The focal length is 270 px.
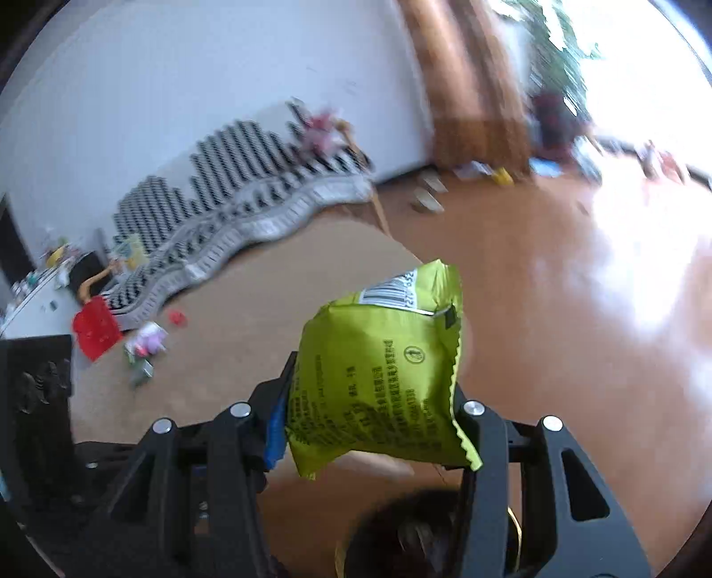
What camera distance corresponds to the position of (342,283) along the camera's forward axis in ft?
1.29

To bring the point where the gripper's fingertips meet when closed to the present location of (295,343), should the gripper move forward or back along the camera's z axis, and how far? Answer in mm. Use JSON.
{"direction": "forward", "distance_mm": 196}

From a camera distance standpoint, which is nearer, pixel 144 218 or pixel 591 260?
pixel 591 260

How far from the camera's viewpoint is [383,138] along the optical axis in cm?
184.1

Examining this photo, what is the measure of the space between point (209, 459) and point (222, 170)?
5.637 feet

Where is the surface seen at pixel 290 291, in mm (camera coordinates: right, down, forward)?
(-104, -1, 424)

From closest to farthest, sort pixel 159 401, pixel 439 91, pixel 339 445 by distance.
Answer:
pixel 339 445
pixel 159 401
pixel 439 91

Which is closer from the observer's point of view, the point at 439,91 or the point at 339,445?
the point at 339,445

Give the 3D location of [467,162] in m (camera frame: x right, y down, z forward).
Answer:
(0.864, -1.022, 1.851)

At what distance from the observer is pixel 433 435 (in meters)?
0.07

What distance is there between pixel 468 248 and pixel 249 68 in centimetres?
177.1

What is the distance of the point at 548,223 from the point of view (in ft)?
3.54

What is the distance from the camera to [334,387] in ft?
0.27

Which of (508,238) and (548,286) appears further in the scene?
(508,238)

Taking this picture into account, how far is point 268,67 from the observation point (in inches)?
51.36

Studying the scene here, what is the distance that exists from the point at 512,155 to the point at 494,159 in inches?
8.56

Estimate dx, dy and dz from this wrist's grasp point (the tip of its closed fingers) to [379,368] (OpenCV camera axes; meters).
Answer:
(0.006, -0.014, -0.049)

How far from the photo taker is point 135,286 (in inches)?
39.17

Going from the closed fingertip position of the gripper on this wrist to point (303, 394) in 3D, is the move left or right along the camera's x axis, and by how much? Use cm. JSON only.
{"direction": "left", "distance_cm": 1.9}

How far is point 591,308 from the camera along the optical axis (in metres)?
0.66

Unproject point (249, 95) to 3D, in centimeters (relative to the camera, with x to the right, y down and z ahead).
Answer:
(-70.3, -129.6, 136.1)

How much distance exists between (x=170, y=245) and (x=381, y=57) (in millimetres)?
1959

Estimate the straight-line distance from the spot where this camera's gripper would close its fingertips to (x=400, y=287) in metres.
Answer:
0.05

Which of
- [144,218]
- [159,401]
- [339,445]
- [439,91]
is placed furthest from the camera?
[439,91]

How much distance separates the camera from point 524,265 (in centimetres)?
93.7

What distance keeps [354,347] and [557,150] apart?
7.695 feet

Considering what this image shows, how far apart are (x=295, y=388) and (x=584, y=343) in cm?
86.9
